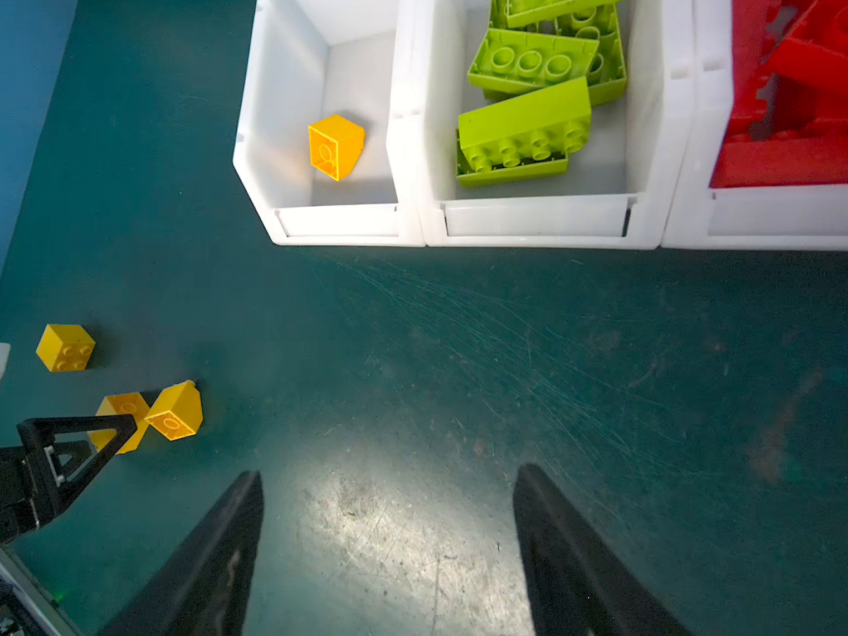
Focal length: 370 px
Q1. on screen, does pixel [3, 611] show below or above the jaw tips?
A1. below

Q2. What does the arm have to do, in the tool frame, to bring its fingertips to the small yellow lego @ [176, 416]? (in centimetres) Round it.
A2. 17 to the left, 14 down, 17 forward

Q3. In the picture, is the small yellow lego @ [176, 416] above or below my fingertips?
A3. above

